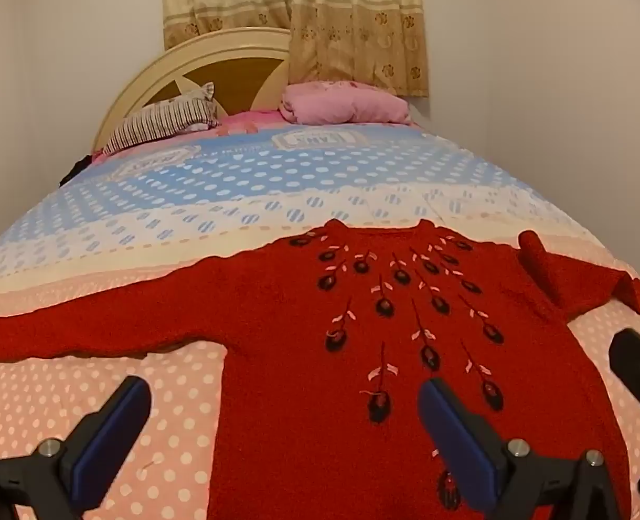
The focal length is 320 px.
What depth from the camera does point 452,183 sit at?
0.671m

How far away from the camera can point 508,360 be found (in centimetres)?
25.6

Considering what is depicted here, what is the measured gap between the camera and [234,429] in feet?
0.684

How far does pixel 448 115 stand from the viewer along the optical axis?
5.967 feet

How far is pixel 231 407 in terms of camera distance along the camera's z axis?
0.225m

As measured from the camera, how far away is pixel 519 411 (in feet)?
0.685

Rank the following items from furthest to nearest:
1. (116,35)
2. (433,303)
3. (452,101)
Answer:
(452,101), (116,35), (433,303)

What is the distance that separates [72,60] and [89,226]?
167.6 cm

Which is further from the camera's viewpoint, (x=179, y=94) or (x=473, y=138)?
(x=473, y=138)

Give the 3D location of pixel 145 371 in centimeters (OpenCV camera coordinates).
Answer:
(-16.1, 10.3, 25.3)

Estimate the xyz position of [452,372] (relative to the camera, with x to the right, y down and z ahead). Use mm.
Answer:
(118, 94, 250)

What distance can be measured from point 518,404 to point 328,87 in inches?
61.98

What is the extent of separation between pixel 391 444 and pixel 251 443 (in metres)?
0.101

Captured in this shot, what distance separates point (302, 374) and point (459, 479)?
194 millimetres

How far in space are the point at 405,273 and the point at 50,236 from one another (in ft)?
2.385

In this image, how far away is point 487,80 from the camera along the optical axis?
5.562 ft

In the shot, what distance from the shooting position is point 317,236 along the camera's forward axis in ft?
1.495

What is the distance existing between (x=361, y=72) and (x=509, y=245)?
5.031 feet

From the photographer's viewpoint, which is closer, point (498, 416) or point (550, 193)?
point (498, 416)

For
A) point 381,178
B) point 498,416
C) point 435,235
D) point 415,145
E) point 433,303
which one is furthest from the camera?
point 415,145

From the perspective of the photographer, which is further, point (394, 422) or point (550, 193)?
point (550, 193)

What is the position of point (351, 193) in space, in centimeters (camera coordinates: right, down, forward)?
(5.9, -12.1, 57.7)

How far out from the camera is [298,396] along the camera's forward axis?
0.235 metres
